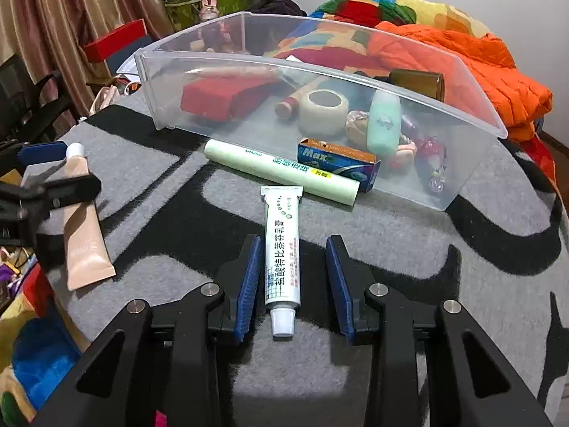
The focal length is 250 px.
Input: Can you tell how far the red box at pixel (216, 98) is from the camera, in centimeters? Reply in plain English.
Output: From where the picture was taken, the red box at pixel (216, 98) is about 15.6 cm away.
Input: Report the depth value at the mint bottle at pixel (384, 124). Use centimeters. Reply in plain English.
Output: The camera is separated from the mint bottle at pixel (384, 124) by 12.3 cm.
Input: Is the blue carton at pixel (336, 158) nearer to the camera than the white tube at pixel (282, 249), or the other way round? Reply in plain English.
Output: When the white tube at pixel (282, 249) and the blue carton at pixel (336, 158) are compared by distance to the camera, the closer is the white tube.
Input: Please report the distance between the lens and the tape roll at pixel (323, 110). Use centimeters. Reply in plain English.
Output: The tape roll at pixel (323, 110) appears at a camera distance of 13.2 cm.
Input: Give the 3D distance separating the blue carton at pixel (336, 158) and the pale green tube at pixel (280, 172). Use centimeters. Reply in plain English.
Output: As the crow flies, the blue carton at pixel (336, 158) to the pale green tube at pixel (280, 172) is 3.5 cm.
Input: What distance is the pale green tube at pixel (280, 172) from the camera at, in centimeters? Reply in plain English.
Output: The pale green tube at pixel (280, 172) is at a depth of 15.0 cm.
